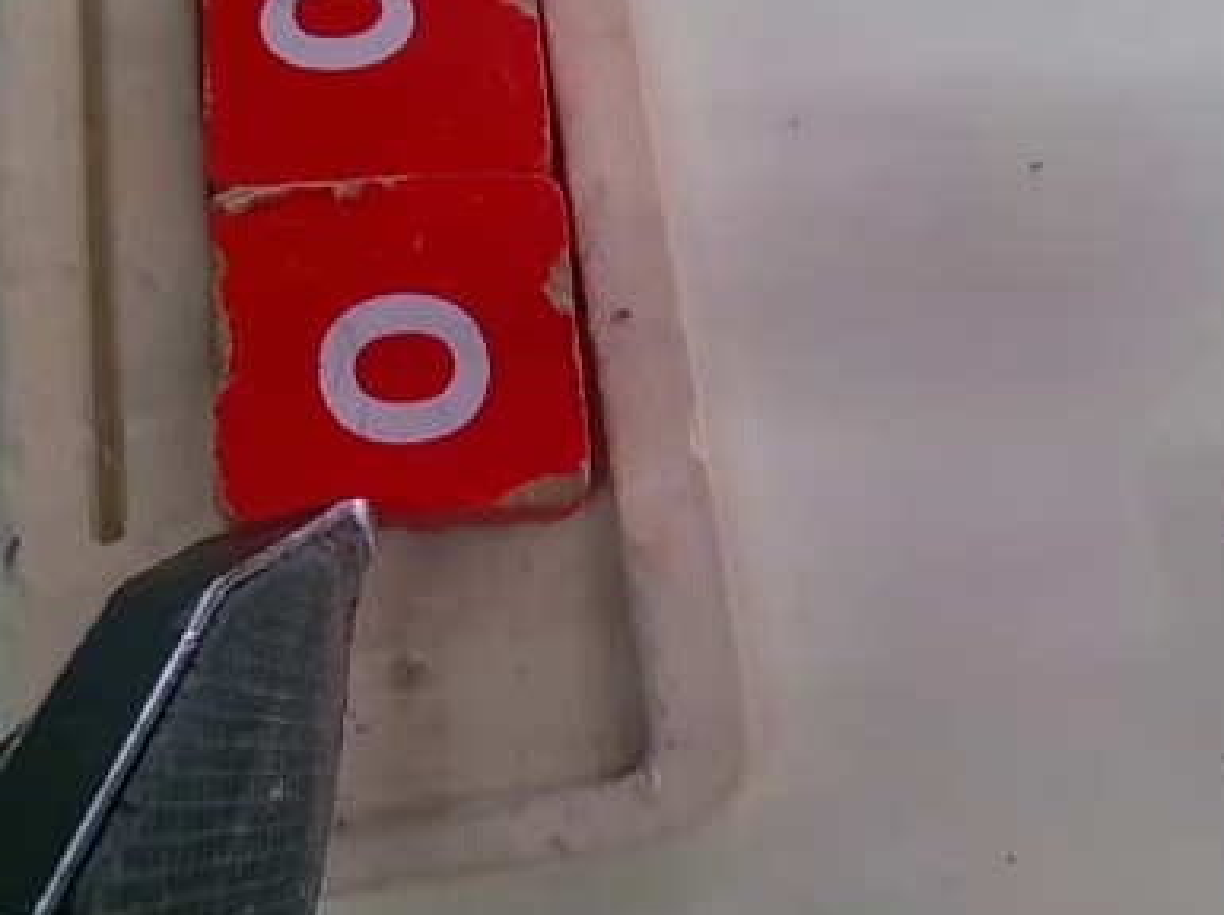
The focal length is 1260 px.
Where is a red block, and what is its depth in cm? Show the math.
Position in the image: (370, 30)
Edges: (205, 50), (541, 33)
Span in pixels = sqrt((541 - 205)^2 + (50 - 33)^2) = 336 px
Actual span: about 3.1 cm
Distance = focal length * actual span / span in pixels = 1260 * 3.1 / 336 = 11.6 cm
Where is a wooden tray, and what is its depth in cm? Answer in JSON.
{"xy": [545, 681], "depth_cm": 10.8}
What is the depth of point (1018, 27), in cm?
13.8
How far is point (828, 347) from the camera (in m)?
0.124
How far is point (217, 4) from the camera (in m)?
0.116
